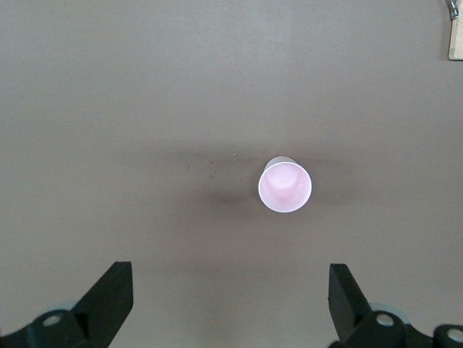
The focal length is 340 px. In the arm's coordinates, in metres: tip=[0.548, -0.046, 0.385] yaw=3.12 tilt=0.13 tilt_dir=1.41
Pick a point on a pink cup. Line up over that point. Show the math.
Pink cup: pixel (284, 183)
Spot straight below the gripper: (251, 130)
Gap right in the picture ≈ 0.053 m
Gap up in the picture ≈ -0.089 m
Picture right, in the arm's axes = (cos(yaw), sin(yaw)) = (cos(3.12), sin(3.12)) = (-1.000, 0.022)
Picture up, in the arm's axes = (-sin(yaw), cos(yaw)) = (-0.022, -1.000)
Move = gap right × picture right + gap up × picture up = 0.053 × (-1.000, 0.022) + (-0.089) × (-0.022, -1.000) = (-0.051, 0.090) m
Target = tip + move = (0.548, -0.046) + (-0.051, 0.090) = (0.497, 0.044) m
Length of the move = √((-0.051)² + 0.090²) = 0.103 m
Lined up before moving (within 0.02 m)? 0.103 ≥ 0.02, so no
